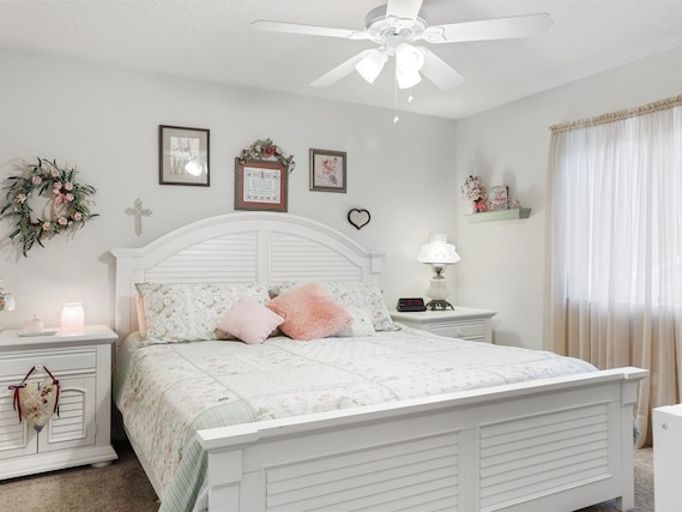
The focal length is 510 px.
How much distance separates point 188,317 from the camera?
3.01m

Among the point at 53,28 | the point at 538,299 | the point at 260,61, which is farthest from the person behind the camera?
the point at 538,299

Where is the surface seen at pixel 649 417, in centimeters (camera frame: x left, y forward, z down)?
(-186, 316, 98)

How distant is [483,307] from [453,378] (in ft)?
8.14

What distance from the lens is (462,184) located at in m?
4.72

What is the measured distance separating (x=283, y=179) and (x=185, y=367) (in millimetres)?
1952

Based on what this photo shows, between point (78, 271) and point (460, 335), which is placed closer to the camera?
point (78, 271)

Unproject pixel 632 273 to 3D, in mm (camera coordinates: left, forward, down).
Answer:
(-1835, 3286, 114)

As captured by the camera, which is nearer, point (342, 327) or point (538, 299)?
point (342, 327)

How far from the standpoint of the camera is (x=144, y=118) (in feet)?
11.3

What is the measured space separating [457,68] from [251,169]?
1605 millimetres

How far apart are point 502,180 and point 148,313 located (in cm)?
295

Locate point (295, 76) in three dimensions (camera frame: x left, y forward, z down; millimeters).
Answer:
(319, 3568, -1255)

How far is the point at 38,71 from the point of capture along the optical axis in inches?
123

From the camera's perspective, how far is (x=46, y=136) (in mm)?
3154

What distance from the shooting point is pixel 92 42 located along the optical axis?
299 cm

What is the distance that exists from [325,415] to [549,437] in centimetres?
106

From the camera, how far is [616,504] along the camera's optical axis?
237 cm

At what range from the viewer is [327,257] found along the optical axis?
3967 mm

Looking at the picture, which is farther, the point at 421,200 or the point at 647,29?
the point at 421,200

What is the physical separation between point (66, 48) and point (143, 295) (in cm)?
158

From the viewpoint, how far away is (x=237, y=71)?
11.4ft

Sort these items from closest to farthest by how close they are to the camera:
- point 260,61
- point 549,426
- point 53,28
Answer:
point 549,426 < point 53,28 < point 260,61
